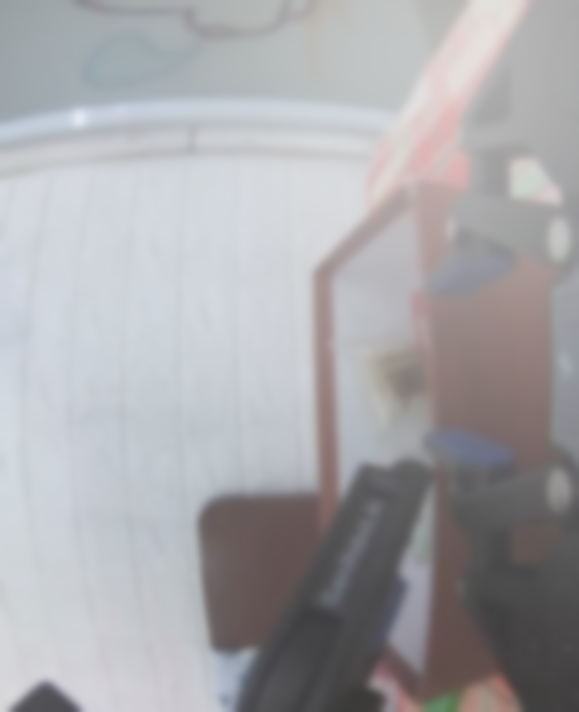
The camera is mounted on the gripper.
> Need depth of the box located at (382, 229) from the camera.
about 26.5 cm
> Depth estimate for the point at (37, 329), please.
about 53.3 cm
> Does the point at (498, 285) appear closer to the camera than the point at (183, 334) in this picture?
yep
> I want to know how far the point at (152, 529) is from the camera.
about 51.2 cm
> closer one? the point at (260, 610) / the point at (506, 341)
the point at (506, 341)
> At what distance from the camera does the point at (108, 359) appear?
about 54.1 cm
